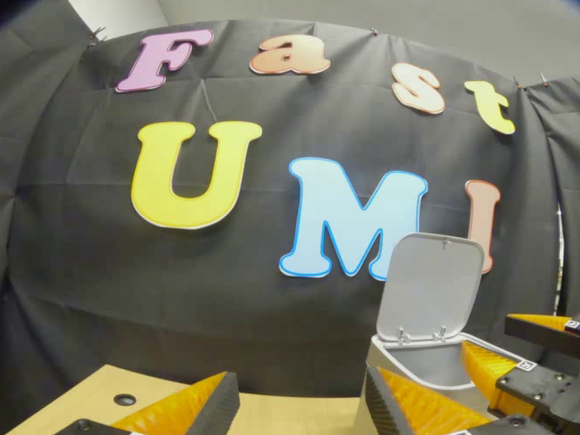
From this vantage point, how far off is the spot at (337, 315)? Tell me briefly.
I'd say 64.8 centimetres.
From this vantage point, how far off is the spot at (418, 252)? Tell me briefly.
I'd say 42.2 centimetres.
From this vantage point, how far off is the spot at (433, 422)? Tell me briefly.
I'd say 6.6 centimetres.
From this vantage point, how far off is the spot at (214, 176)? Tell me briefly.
I'd say 67.3 centimetres.
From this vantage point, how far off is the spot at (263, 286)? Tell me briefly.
I'd say 65.0 centimetres.
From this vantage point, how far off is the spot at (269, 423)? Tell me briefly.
I'd say 46.5 centimetres.
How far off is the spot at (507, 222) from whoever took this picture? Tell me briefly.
Roughly 73.3 centimetres.
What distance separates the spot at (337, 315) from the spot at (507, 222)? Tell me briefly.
My estimate is 68.2 centimetres.
